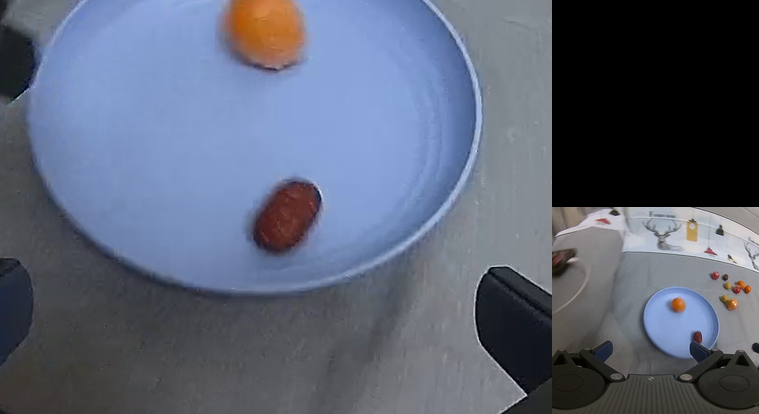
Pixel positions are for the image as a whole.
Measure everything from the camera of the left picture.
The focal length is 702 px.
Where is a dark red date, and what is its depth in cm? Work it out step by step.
Location: (286, 217)
Endpoints: (265, 250), (310, 181)
Apparent size = √((310 - 265)² + (250 - 181)²) = 82 px
Actual size ≈ 3.3 cm
Depth = focal length · actual size / apparent size = 702 · 3.3 / 82 = 28.3 cm
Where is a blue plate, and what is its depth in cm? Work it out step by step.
Location: (382, 154)
Endpoints: (25, 116), (483, 116)
Apparent size = 483 - 25 = 458 px
Actual size ≈ 20.0 cm
Depth = focal length · actual size / apparent size = 702 · 20.0 / 458 = 30.7 cm
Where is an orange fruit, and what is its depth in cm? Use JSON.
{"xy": [265, 25], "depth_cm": 32.5}
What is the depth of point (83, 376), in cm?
25.2
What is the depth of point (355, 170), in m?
0.303
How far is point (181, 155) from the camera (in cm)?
31.0
